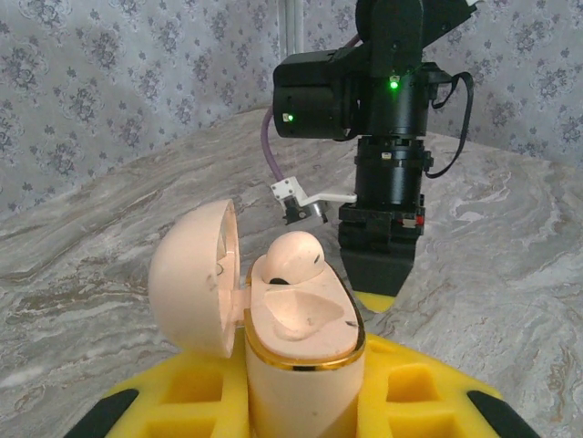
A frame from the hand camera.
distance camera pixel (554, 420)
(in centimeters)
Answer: I'd say 26.4 cm.
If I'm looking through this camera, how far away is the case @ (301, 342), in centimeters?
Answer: Close to 5.9 cm.
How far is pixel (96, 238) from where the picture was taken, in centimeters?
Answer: 43.6 cm from the camera.
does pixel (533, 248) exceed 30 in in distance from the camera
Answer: No.
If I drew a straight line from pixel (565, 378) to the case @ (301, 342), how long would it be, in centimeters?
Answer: Just about 34.0 cm.
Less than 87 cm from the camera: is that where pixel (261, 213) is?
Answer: Yes.
